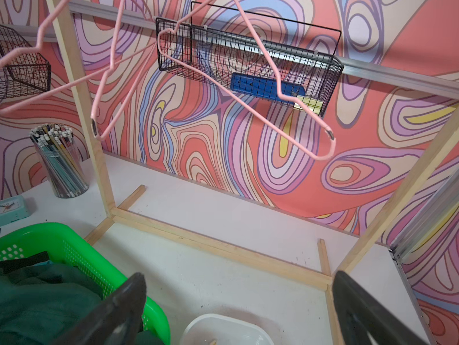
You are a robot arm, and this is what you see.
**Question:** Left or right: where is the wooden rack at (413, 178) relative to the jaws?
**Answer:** right

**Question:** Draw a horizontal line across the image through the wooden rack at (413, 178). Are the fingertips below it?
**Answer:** yes

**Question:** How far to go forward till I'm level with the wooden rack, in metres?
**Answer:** 0.208 meters

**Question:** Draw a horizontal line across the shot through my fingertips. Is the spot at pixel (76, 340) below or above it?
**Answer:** below

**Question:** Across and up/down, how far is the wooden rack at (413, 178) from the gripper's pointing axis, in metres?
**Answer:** right: 0.267 meters; down: 0.057 meters

